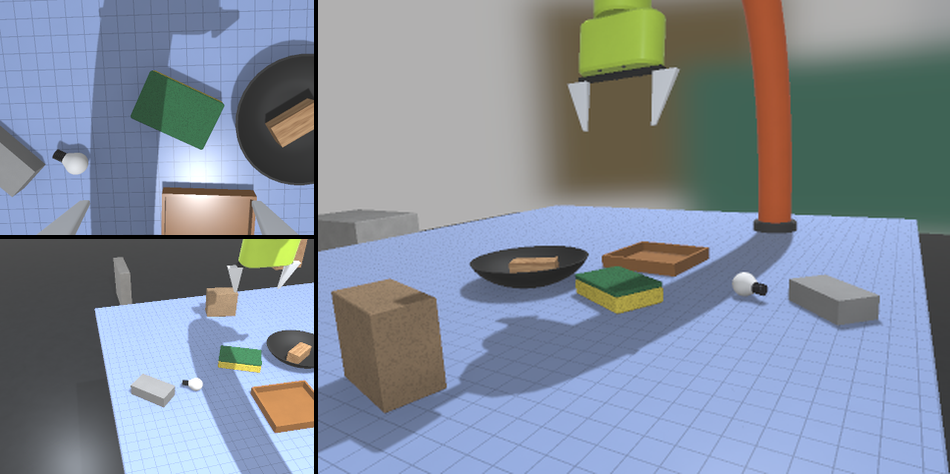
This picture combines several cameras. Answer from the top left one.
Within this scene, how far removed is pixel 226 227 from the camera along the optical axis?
370 millimetres

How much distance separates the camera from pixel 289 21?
1.003ft

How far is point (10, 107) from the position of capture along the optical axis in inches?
14.76

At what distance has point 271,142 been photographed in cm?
33.6

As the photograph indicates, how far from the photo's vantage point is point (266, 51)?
31.7 cm

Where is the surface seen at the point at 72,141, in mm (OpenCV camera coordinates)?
(-115, 32, 374)

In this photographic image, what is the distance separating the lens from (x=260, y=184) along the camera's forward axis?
354mm

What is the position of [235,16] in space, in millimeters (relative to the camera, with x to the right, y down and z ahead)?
(100, -130, 313)

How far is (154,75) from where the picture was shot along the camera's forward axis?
1.037ft

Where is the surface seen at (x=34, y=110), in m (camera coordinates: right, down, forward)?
(-0.165, -0.010, 0.372)

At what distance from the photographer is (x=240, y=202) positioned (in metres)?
0.36

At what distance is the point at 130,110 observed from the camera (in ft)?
1.17
